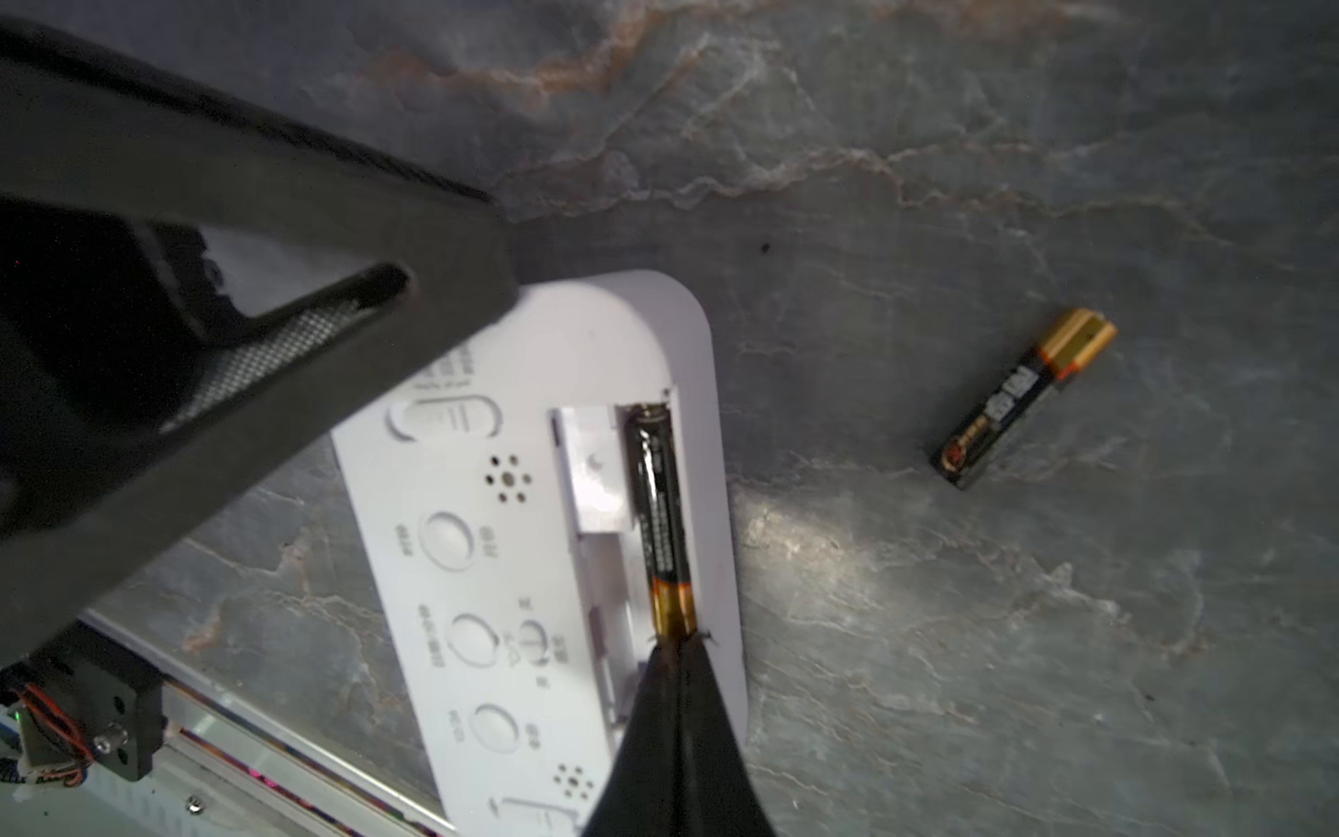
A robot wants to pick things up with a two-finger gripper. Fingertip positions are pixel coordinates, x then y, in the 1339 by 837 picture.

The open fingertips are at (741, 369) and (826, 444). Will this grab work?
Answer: No

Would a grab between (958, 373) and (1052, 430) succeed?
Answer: Yes

